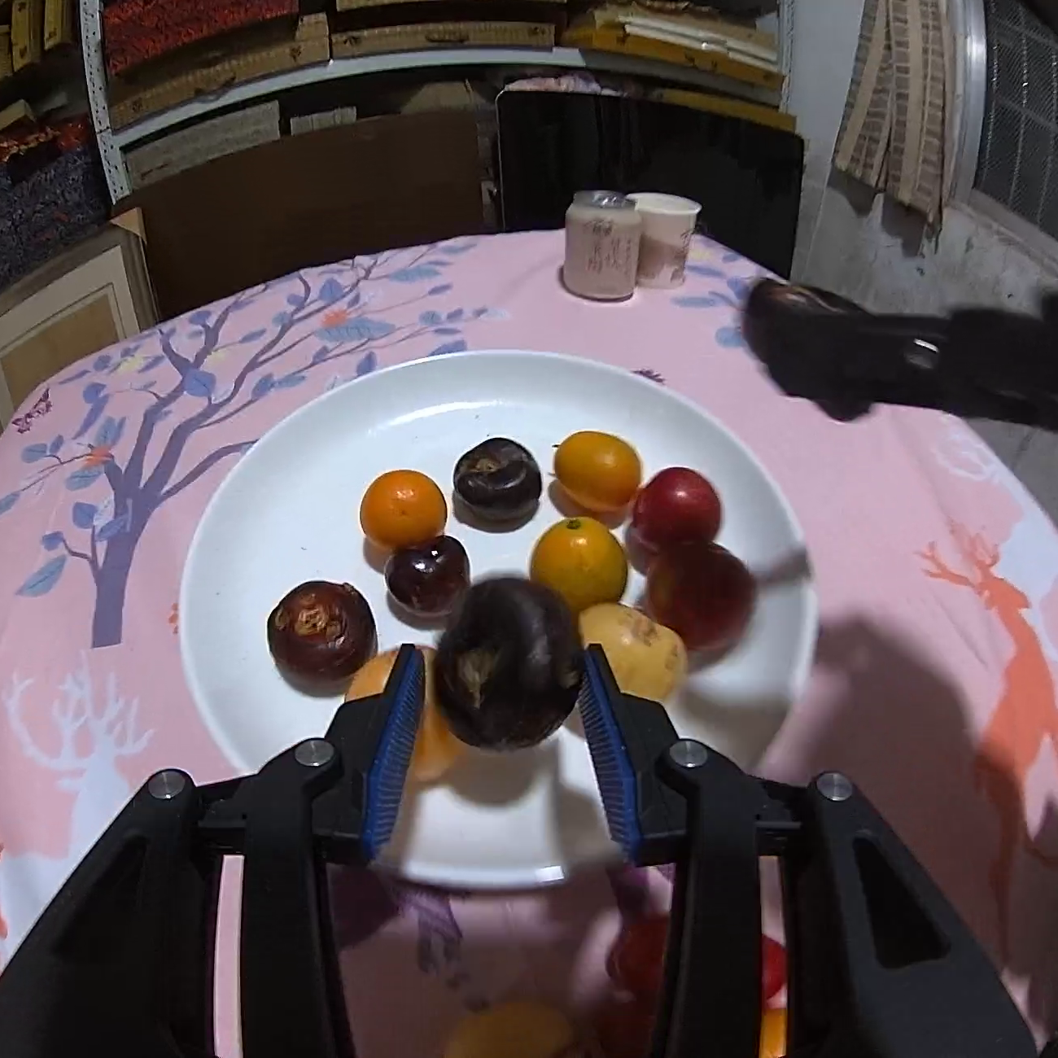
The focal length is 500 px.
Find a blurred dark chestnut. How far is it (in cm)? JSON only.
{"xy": [506, 675], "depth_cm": 10.2}
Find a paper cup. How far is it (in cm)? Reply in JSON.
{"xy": [664, 236], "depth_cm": 37.1}
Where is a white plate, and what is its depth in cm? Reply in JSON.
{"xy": [490, 370], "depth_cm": 27.3}
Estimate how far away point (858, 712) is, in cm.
16.4
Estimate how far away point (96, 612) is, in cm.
20.2
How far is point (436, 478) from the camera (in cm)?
24.8
